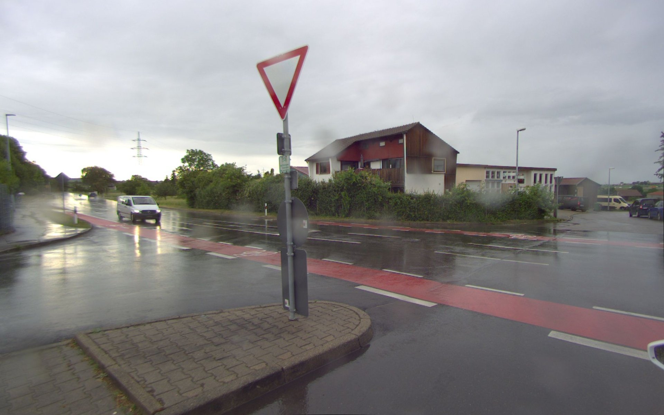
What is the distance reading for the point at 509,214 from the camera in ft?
77.2

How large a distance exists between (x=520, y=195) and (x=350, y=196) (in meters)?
12.0

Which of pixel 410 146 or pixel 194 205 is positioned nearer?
pixel 410 146

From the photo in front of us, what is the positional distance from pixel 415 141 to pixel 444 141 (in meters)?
4.07

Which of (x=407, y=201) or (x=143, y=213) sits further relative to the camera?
(x=143, y=213)

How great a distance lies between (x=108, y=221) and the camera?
21.8m

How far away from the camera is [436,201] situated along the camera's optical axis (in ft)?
75.4

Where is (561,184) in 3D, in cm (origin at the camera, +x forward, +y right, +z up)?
(5827, 3878, 413)

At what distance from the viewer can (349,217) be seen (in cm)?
2461

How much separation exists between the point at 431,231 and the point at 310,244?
10549 millimetres

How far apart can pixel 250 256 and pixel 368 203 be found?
53.6 ft

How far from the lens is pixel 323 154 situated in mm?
38251

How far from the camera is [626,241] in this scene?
12330 millimetres

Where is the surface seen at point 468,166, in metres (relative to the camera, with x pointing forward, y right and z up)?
(37.99, 14.98, 4.65)

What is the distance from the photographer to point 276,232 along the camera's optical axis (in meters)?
4.11

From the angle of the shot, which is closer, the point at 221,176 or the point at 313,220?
the point at 313,220

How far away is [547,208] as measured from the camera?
24.1 metres

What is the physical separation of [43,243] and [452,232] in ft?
68.8

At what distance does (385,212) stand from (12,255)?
62.5ft

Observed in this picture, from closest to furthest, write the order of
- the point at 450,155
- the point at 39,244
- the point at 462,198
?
the point at 39,244
the point at 462,198
the point at 450,155

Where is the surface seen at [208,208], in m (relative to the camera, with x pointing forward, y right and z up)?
(38.21, -14.16, 0.19)

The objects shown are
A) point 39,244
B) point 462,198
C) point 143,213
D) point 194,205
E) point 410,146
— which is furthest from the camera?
point 194,205

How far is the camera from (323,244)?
28165 mm
